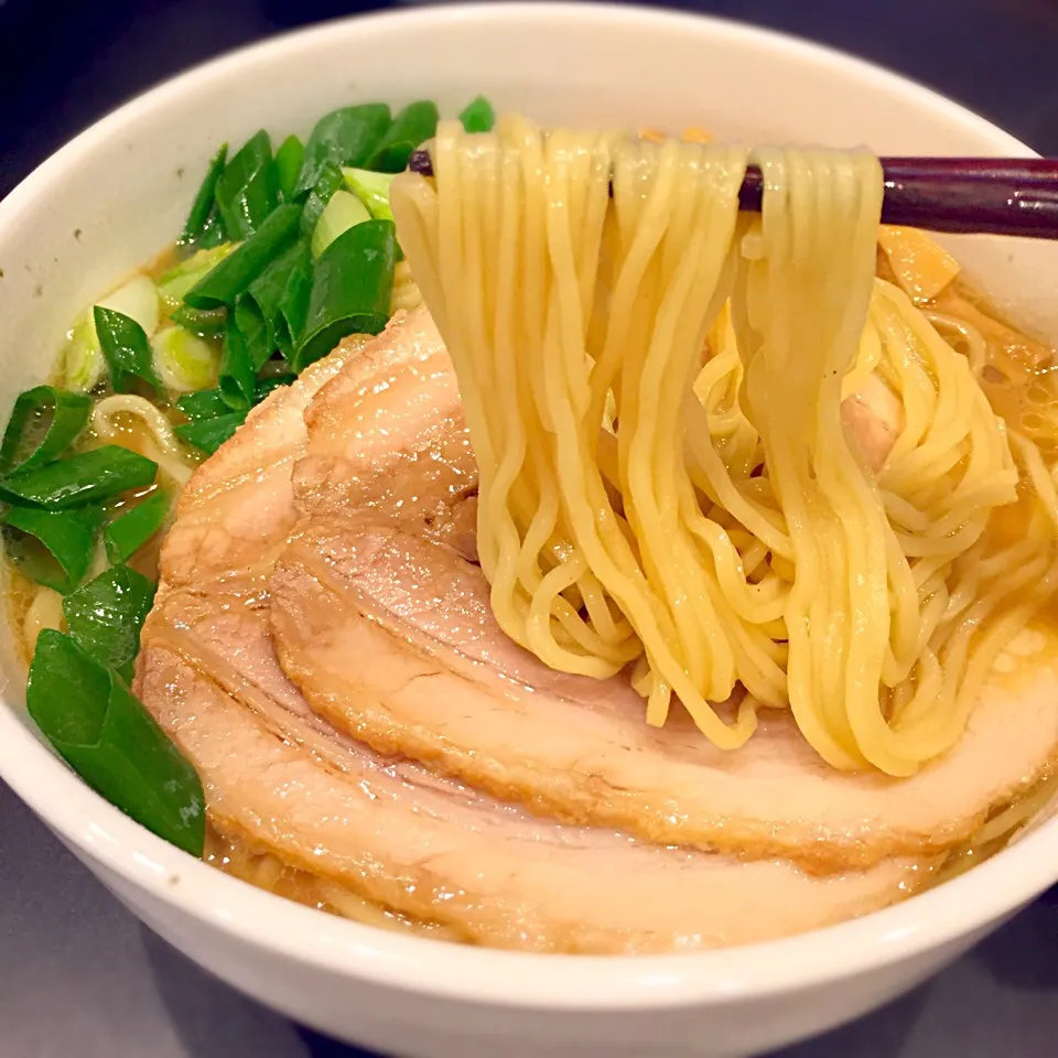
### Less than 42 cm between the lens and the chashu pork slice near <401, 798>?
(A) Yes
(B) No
A

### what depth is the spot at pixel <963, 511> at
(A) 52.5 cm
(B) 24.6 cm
B

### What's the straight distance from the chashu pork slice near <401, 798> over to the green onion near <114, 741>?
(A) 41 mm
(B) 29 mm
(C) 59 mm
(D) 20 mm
A

